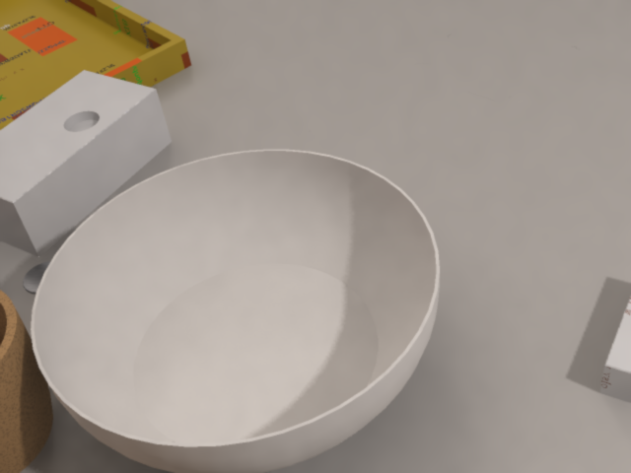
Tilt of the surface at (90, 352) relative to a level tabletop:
50 degrees
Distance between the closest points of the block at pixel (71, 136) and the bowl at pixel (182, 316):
7 cm
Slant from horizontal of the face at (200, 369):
0 degrees
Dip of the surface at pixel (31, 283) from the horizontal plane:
1 degree
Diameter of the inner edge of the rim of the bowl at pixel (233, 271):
17 cm
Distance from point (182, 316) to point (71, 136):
14 cm
